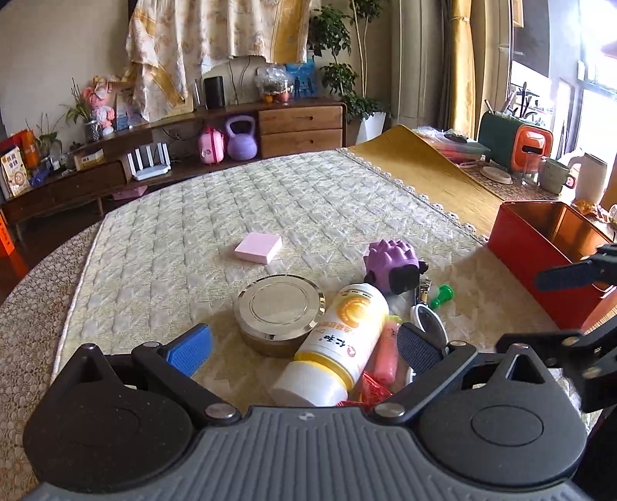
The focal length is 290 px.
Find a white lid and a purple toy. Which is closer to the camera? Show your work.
White lid: at (303, 385), depth ≈ 15.5 cm
Purple toy: at (395, 270), depth ≈ 24.7 cm
Depths: 15.5 < 24.7
Closer: white lid
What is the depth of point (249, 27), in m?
1.276
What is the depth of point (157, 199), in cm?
46.7
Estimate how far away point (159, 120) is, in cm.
146.4
